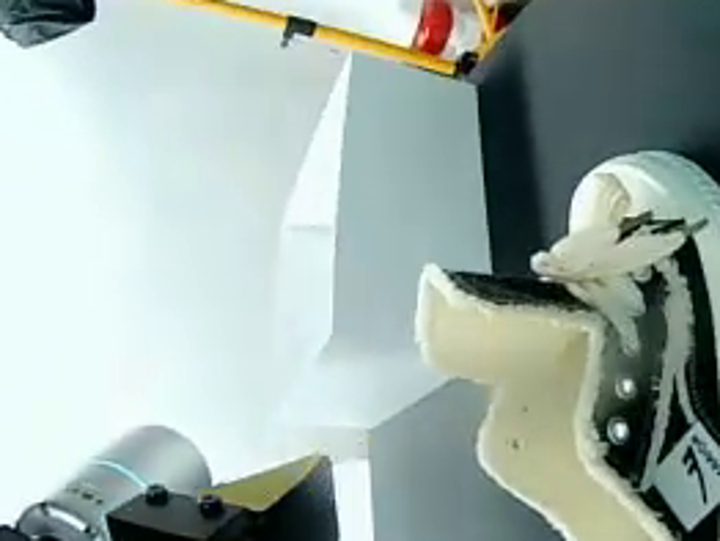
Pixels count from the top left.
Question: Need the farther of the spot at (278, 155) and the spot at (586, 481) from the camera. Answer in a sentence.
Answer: Depth comparison of the spot at (278, 155) and the spot at (586, 481): the farther is the spot at (278, 155).

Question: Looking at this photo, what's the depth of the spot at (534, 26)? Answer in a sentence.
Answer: The spot at (534, 26) has a depth from the camera of 0.48 meters.

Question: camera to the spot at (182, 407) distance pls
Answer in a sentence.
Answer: The spot at (182, 407) has a depth from the camera of 1.59 meters.

